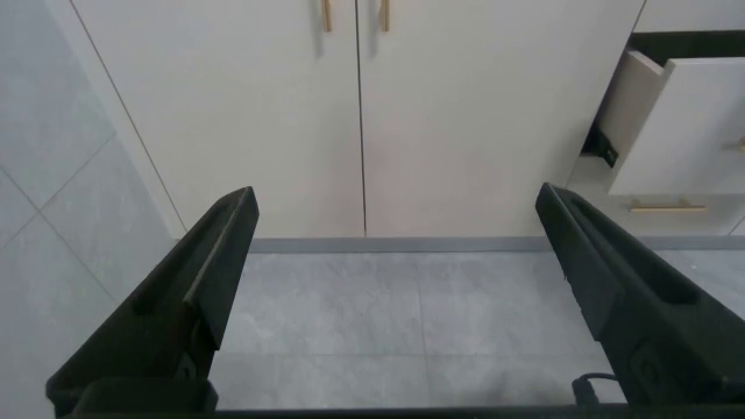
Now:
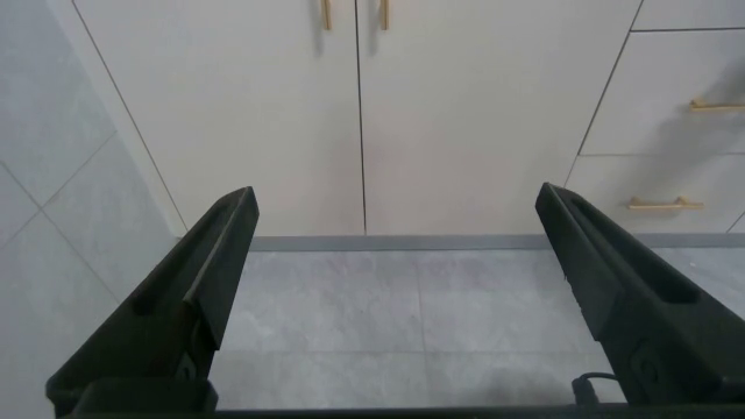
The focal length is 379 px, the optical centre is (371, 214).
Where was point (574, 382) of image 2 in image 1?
[574, 383]
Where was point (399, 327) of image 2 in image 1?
[400, 330]
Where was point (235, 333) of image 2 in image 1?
[235, 335]
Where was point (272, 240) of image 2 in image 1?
[272, 241]
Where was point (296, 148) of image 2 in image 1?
[296, 150]
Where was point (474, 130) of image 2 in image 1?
[475, 132]
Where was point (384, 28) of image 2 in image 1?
[385, 29]
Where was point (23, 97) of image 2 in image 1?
[22, 98]
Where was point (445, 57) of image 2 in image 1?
[445, 59]
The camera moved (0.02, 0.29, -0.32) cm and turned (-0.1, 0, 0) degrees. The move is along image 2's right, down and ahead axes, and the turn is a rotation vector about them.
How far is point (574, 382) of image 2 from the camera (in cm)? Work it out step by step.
In image 1: (574, 383)
Lens distortion: small
Without the rotation = (574, 383) rotated by (0.1, 0, 0) degrees = (574, 382)
Parallax in x = 574 - 574 = 0 px, too small to triangulate
Estimated depth ~ 73.3 cm
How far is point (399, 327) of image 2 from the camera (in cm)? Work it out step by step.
In image 1: (400, 330)
Lens distortion: small
Without the rotation = (400, 330) rotated by (0.1, 0, 0) degrees = (400, 329)
Parallax in y = 329 - 327 = 2 px, too small to triangulate
Estimated depth ~ 84.8 cm
